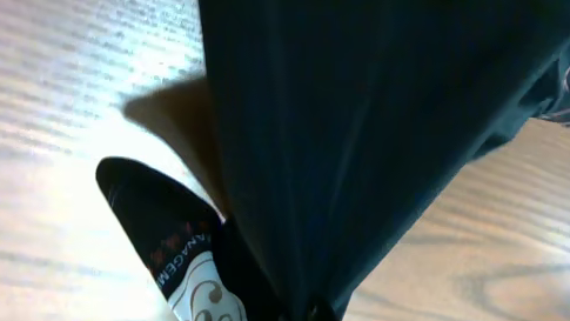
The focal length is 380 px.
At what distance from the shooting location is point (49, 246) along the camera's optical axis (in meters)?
0.198

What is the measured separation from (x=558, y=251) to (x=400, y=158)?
0.513ft

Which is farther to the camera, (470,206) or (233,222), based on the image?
(470,206)

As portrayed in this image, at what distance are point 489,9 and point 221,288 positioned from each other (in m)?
0.169

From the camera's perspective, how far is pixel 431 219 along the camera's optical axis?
215mm

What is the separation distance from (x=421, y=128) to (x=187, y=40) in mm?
109

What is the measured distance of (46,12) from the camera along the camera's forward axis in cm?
14.1

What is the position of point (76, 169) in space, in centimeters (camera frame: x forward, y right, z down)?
(17.6, -9.4, 0.4)

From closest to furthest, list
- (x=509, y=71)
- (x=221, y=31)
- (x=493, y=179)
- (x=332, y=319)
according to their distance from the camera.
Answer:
(x=332, y=319)
(x=221, y=31)
(x=509, y=71)
(x=493, y=179)

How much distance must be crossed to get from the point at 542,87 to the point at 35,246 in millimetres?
264

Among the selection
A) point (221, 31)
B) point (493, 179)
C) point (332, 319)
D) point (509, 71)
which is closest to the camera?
point (332, 319)

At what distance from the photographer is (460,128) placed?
17.7cm

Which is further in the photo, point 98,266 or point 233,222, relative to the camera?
point 98,266

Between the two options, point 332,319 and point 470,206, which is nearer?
point 332,319

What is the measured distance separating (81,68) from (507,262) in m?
0.266

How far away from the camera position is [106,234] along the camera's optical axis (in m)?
0.197

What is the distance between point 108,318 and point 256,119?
16.5 centimetres

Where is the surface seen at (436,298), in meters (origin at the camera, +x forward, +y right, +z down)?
(0.257, 0.106, 0.096)

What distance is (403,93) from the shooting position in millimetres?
170

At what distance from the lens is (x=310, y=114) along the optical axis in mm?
164

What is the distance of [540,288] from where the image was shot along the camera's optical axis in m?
0.265

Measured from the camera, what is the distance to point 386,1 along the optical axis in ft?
0.500

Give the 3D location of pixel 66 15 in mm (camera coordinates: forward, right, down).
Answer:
(142, -78, -52)
